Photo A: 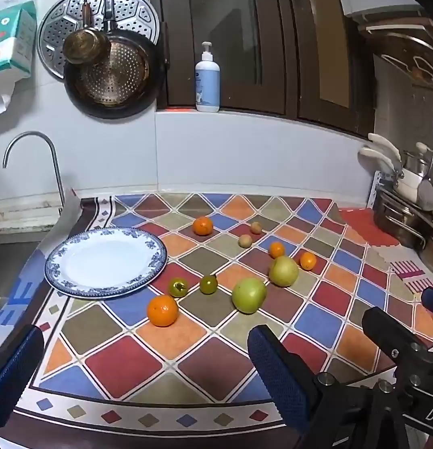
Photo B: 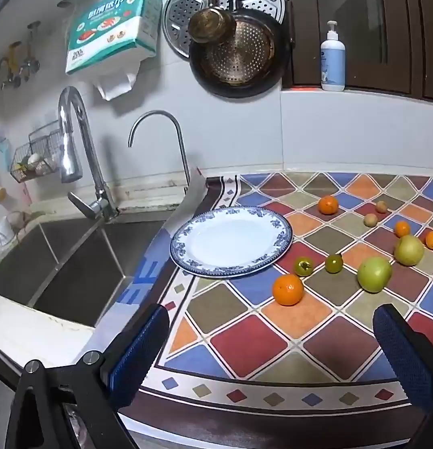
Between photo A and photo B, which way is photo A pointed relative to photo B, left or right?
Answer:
right
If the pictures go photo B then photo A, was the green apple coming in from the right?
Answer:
yes
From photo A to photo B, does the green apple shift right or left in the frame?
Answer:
right
